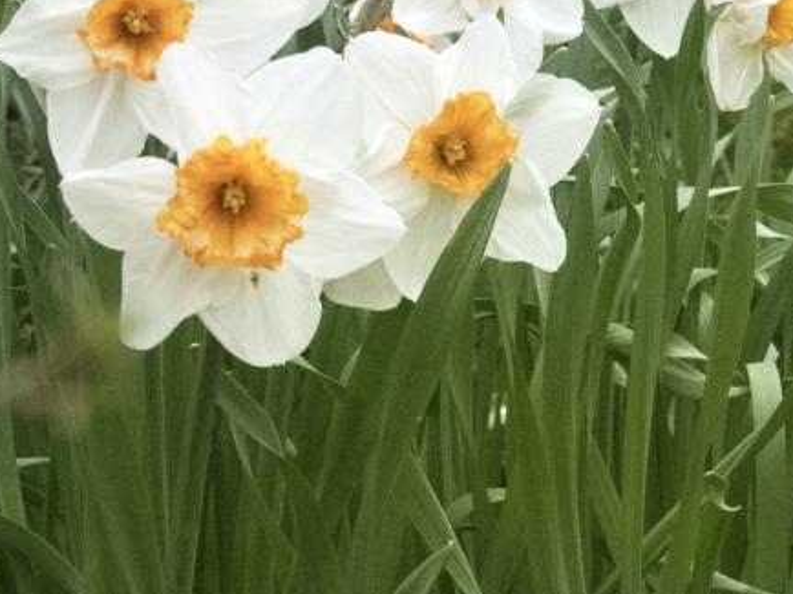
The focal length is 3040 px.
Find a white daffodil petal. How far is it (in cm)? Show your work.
Position in the image: (265, 315)
Endpoints: (209, 331), (320, 300)
Span in pixels = sqrt((320 - 209)**2 + (331 - 300)**2) = 115 px
True span ~ 2.9 cm
Distance from the camera = focal length * true span / span in pixels = 3040 * 2.9 / 115 = 76.7 cm
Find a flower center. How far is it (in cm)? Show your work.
Position in the image: (234, 205)
Endpoints: (163, 207), (307, 207)
Span in pixels = 307 - 163 = 144 px
True span ~ 3.6 cm
Distance from the camera = focal length * true span / span in pixels = 3040 * 3.6 / 144 = 76.0 cm
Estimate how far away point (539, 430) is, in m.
0.825
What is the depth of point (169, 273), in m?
0.759
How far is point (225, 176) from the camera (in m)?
0.754
